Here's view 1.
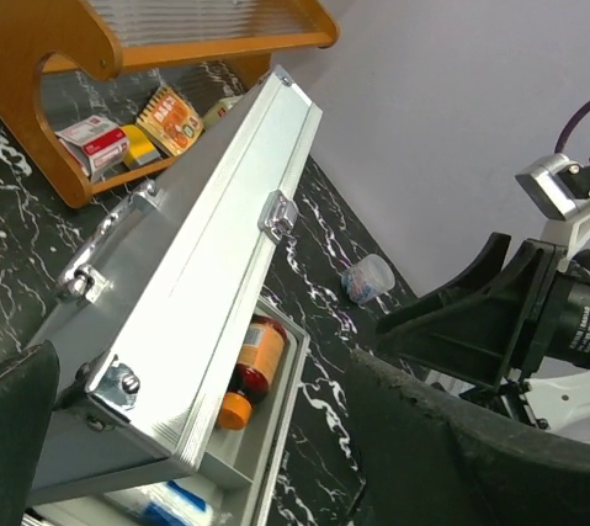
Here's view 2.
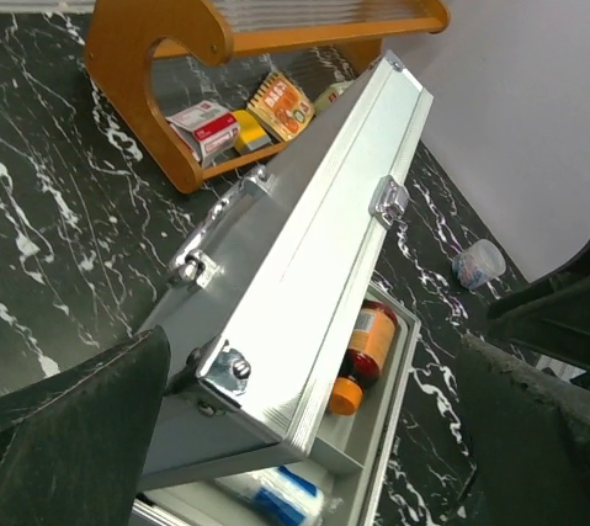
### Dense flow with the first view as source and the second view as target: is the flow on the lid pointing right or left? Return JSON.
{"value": "right"}

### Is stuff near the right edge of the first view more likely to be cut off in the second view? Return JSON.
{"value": "yes"}

